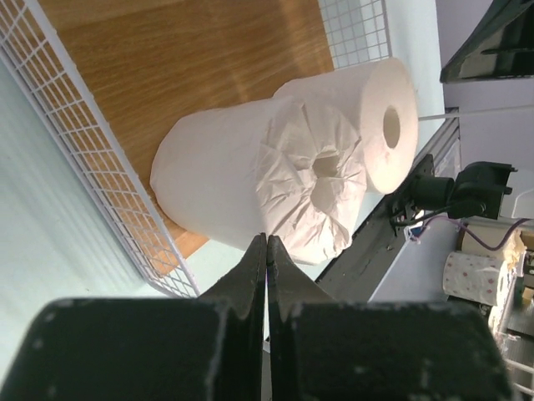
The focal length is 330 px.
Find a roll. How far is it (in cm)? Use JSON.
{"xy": [271, 166], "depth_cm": 16.5}
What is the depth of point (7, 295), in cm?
18.6
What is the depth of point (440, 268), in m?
0.76
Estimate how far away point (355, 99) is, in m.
0.24
